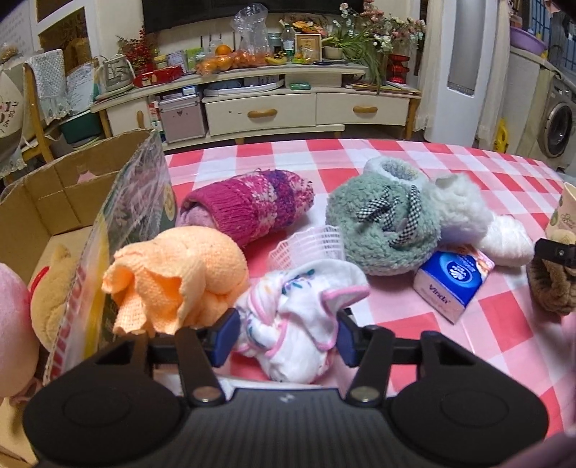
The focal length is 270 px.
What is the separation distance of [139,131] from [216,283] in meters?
0.170

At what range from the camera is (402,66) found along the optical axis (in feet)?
3.819

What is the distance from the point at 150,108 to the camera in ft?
3.348

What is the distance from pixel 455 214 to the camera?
174 millimetres

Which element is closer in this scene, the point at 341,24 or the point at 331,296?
the point at 331,296

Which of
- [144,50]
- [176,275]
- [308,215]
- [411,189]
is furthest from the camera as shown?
[144,50]

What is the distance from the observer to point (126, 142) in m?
0.211

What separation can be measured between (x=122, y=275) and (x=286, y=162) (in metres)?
0.279

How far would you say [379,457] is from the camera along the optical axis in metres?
0.042

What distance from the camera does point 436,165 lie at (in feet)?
1.144

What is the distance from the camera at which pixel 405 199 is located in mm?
182

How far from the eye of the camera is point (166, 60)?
0.980m

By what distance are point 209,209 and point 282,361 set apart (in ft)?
0.387

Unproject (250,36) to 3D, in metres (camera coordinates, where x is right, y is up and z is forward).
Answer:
(-0.159, 0.959, 0.899)

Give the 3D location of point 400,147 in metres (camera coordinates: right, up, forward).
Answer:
(0.186, 0.172, 0.387)

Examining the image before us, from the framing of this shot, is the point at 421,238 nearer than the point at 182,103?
Yes

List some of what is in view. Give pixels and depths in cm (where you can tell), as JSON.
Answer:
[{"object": "magenta knit roll", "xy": [252, 208], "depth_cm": 20.0}, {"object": "orange knitted cloth", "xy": [180, 273], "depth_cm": 11.3}, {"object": "tan teddy", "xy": [54, 288]}, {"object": "blue tissue pack", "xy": [450, 280], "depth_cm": 17.8}, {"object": "pink plush", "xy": [11, 324]}, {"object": "white fluffy slipper", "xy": [464, 212], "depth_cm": 17.2}]

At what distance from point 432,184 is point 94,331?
249 millimetres
